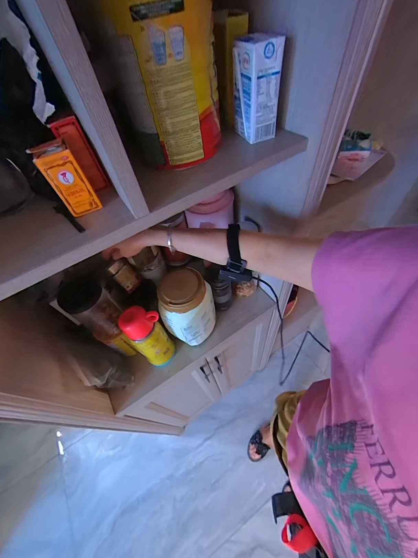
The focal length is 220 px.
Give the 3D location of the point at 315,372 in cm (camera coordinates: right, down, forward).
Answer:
(62.3, 54.5, 129.9)

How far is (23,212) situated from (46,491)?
1515mm

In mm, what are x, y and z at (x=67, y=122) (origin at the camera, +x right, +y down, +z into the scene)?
(-154, -171, 243)

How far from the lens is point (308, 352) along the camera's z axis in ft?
4.36

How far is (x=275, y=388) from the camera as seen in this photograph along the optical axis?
1.28m

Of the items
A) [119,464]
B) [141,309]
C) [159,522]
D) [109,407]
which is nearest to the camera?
[141,309]

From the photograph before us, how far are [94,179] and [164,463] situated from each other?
1352mm

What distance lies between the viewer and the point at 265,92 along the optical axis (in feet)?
0.95

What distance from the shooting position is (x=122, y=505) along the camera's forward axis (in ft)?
3.44

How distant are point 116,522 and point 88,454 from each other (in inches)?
12.52

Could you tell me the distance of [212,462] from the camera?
1122mm

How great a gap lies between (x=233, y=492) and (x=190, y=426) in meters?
0.34

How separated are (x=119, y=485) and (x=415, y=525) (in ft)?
4.52

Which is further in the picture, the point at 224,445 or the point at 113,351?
the point at 224,445

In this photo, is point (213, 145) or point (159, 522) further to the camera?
point (159, 522)

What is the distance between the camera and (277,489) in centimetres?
101.7

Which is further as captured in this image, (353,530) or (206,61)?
(206,61)

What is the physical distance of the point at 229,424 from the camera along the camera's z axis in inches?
47.62

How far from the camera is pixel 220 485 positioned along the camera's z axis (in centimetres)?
106.6

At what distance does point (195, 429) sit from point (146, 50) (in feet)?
4.69

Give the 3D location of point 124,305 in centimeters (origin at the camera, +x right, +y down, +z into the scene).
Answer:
(-22.8, 7.1, 60.1)

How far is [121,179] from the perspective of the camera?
228 millimetres

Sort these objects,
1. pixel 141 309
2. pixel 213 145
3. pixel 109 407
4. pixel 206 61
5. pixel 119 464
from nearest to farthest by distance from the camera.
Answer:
pixel 206 61, pixel 213 145, pixel 141 309, pixel 109 407, pixel 119 464
